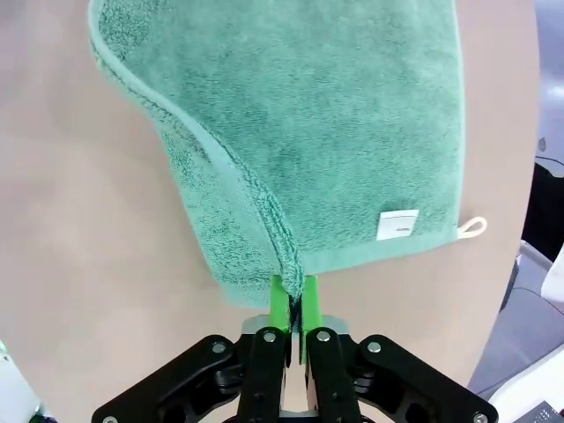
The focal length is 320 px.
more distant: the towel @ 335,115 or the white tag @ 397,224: The white tag
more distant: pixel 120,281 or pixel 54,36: Pixel 120,281
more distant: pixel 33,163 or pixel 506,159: Pixel 506,159
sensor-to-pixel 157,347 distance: 0.261 meters
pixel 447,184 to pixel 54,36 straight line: 0.334 meters
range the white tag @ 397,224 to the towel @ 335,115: 0.105 meters
